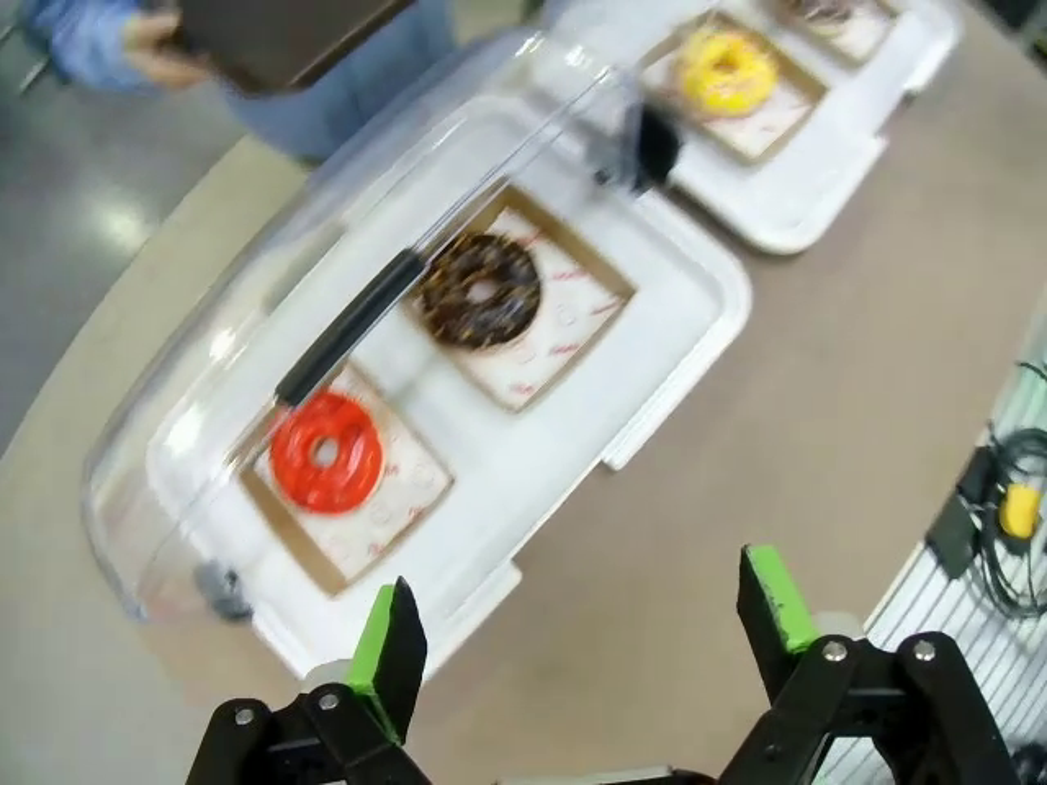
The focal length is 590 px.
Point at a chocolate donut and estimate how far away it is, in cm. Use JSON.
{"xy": [481, 287], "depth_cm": 43.0}
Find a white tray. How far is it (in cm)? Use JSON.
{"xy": [514, 465], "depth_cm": 43.3}
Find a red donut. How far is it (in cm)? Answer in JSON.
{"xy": [324, 453], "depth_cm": 42.1}
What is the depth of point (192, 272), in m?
0.500
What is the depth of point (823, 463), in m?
0.426
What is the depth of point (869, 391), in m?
0.432
